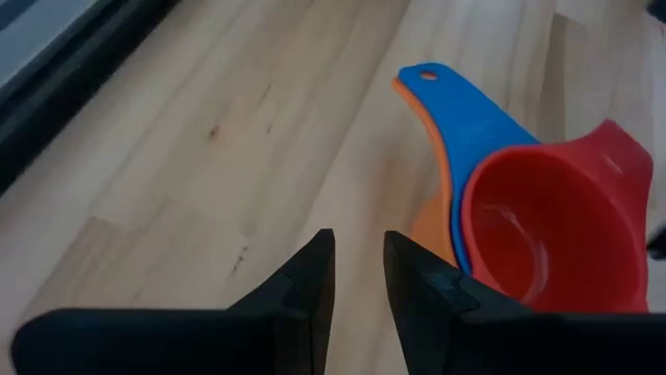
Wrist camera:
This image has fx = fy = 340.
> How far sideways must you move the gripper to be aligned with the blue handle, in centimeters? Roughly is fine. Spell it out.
five centimetres right
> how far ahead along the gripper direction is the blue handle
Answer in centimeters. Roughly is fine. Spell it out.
five centimetres
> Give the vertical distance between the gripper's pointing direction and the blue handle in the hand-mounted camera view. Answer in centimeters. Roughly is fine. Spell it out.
three centimetres up
